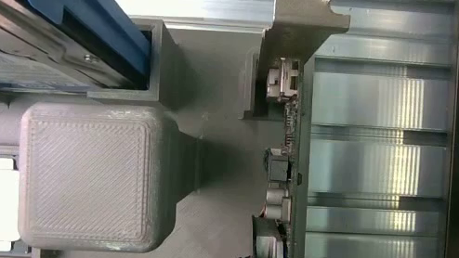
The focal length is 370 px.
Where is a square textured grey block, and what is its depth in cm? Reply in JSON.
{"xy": [98, 172], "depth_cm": 6.8}
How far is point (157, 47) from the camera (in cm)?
16.7
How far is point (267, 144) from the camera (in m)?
0.21
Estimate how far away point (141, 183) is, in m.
0.07
